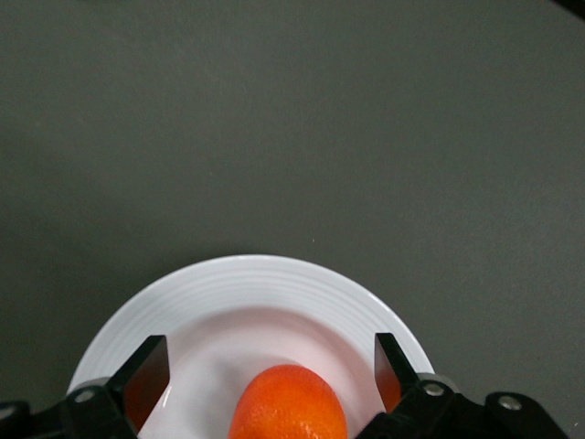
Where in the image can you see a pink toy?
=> no pink toy in view
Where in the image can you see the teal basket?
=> no teal basket visible
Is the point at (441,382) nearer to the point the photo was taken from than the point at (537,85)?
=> yes
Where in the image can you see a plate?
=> (266,293)
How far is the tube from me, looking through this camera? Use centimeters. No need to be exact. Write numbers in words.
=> not in view
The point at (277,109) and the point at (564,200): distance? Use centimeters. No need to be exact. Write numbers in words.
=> twenty centimetres
